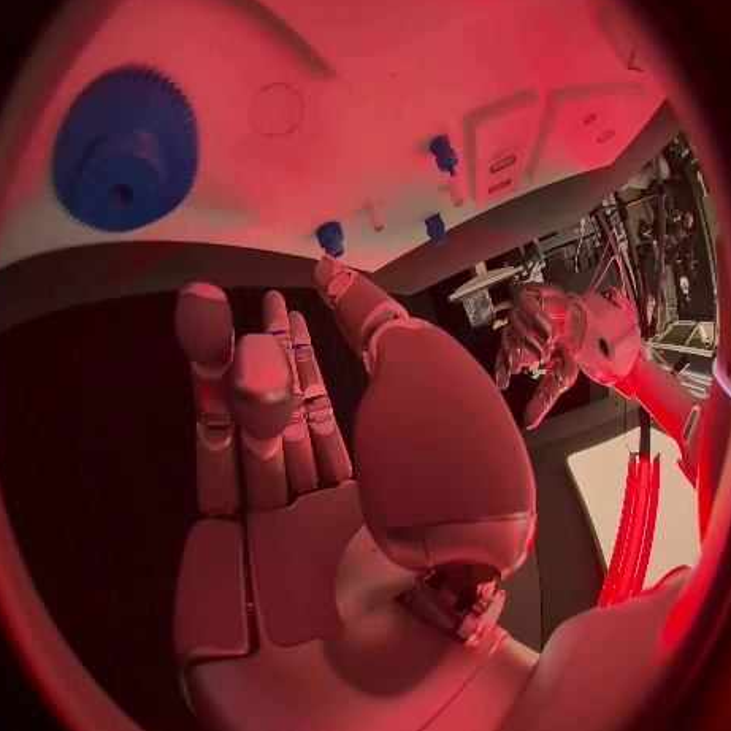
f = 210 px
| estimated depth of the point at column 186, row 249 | 11 centimetres. |
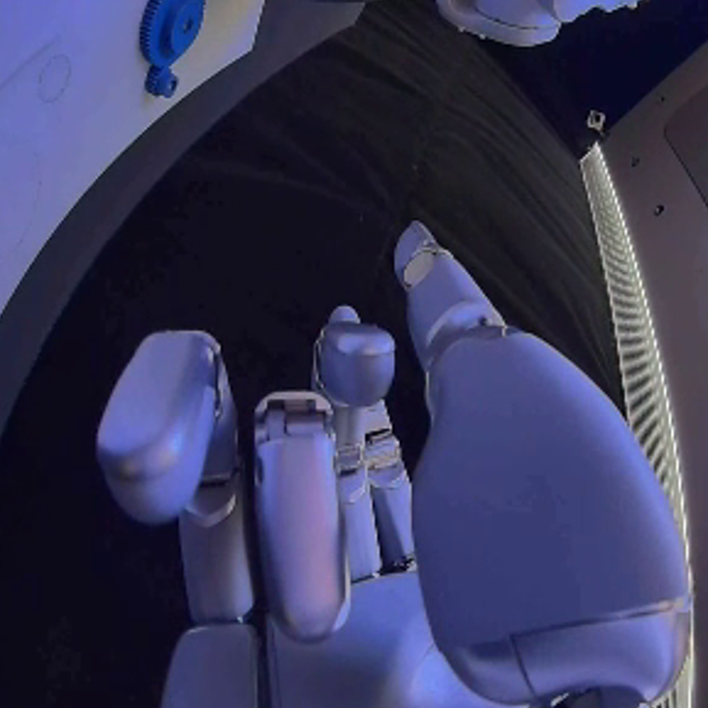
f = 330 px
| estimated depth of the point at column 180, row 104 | 28 centimetres. |
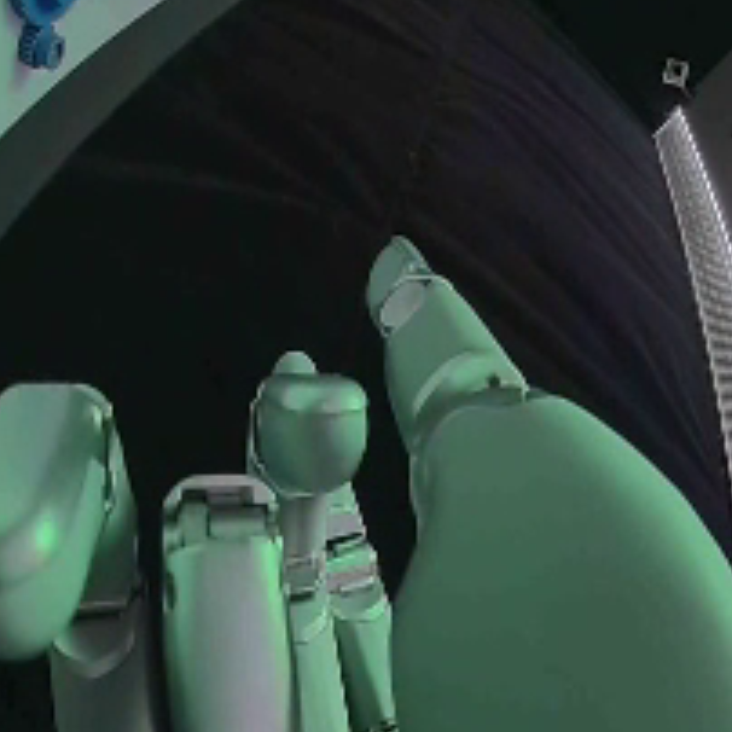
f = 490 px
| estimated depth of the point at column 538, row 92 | 178 centimetres. |
